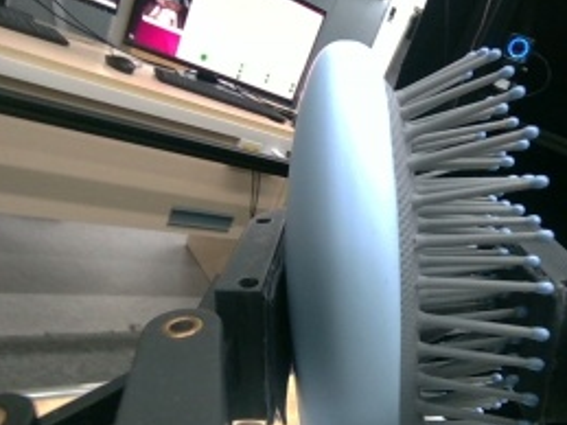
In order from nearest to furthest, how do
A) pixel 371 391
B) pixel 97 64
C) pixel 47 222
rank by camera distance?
pixel 371 391, pixel 97 64, pixel 47 222

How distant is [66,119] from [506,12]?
1132mm

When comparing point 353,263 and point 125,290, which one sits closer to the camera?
point 353,263

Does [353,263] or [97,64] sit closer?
[353,263]

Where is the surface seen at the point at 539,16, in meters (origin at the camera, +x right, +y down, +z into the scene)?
(0.718, -0.551, 1.257)

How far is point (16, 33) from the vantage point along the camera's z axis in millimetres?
1314

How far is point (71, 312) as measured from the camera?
60.66 inches

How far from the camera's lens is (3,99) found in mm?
893

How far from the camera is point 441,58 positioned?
1271 mm

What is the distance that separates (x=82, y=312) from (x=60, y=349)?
17.8cm

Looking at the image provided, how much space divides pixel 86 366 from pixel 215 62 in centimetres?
104.2

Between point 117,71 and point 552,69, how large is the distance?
3.949 ft

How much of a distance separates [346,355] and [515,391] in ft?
0.110

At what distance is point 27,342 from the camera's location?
54.15 inches

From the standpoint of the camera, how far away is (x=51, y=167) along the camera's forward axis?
130.6 centimetres

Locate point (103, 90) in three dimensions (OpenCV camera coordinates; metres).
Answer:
(-0.432, -0.296, 1.220)

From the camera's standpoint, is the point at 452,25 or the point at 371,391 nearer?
the point at 371,391

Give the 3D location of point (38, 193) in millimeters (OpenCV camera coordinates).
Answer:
(-638, -48, 1331)

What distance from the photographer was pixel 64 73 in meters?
1.192

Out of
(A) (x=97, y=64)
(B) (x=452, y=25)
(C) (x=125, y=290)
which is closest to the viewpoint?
(B) (x=452, y=25)

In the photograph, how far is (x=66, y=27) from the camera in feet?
5.271

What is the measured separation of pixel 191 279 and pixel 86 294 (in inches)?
16.70

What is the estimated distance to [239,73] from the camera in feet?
5.701
